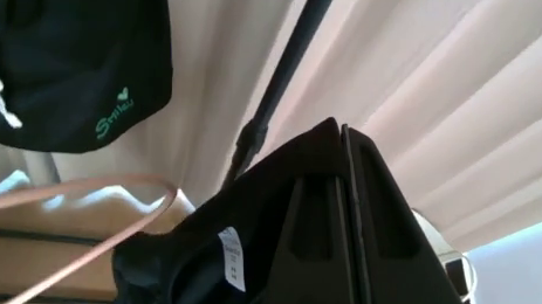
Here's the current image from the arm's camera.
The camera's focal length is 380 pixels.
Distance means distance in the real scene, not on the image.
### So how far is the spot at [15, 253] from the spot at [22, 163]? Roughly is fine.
30 cm.

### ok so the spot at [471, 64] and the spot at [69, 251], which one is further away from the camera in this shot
The spot at [69, 251].

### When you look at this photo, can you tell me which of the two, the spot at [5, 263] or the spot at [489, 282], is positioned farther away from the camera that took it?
The spot at [489, 282].

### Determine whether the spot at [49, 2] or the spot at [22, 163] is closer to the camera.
The spot at [49, 2].

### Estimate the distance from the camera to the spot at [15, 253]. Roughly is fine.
111 cm.

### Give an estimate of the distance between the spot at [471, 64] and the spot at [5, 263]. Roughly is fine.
124 cm.

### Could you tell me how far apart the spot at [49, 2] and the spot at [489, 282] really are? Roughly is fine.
146 cm.

